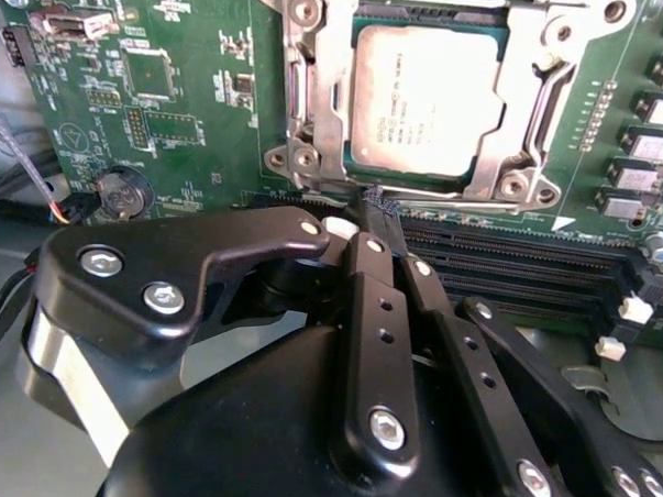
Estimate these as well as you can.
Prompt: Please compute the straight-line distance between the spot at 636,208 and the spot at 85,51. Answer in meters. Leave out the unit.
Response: 0.190

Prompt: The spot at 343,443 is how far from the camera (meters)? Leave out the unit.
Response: 0.062

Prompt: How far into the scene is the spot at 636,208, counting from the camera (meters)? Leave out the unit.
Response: 0.134

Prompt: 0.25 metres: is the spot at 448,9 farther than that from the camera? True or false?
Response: false

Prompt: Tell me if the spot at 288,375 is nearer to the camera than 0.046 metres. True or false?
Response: false

